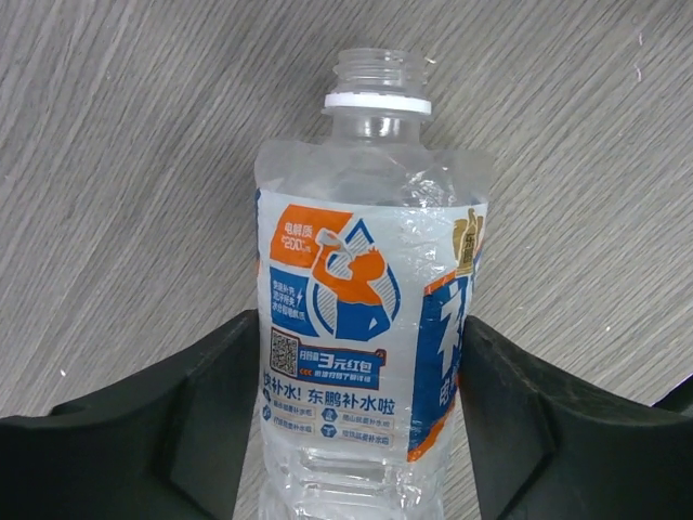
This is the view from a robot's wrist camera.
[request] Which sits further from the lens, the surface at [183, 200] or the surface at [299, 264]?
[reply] The surface at [183, 200].
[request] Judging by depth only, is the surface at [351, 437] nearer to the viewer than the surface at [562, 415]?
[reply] No.
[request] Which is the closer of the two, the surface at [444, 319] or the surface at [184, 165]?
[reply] The surface at [444, 319].
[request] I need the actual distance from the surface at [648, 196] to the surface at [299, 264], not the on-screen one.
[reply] About 13.8 centimeters.
